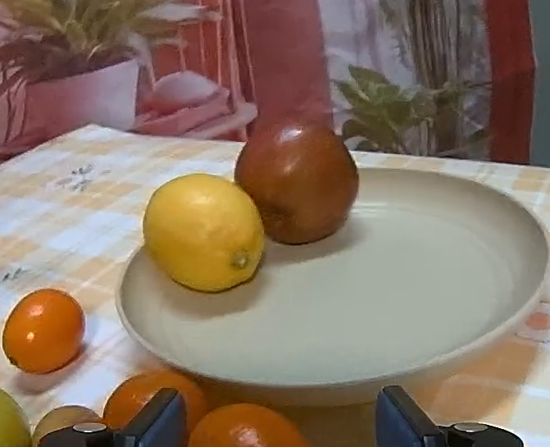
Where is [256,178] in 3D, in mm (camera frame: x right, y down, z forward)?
(-10, -23, 309)

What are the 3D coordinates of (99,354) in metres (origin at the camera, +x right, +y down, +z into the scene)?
(-0.081, 0.060, 0.269)

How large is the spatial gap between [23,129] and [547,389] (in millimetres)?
667

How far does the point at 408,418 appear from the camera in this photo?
0.11 m

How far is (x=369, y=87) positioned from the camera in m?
0.86

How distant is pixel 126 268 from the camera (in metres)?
0.28

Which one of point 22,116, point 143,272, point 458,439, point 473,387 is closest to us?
point 458,439

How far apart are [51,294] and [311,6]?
0.64m

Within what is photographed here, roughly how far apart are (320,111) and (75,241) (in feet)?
1.73

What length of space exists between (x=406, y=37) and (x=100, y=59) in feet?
1.43

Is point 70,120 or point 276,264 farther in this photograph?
point 70,120

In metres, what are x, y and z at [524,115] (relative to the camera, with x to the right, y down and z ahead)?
(0.424, -0.189, 0.975)

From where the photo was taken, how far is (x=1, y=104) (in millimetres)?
679

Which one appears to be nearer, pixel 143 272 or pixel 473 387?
pixel 473 387

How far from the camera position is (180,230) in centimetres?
27.6

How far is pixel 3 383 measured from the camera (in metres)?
0.26

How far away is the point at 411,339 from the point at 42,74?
603 mm

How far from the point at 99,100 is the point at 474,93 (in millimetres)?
570

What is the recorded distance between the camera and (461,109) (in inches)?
36.44

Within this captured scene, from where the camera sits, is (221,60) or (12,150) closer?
(12,150)

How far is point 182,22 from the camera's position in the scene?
28.84 inches

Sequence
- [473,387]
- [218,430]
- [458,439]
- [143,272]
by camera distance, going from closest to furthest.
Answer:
[458,439] → [218,430] → [473,387] → [143,272]

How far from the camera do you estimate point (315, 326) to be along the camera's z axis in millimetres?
259
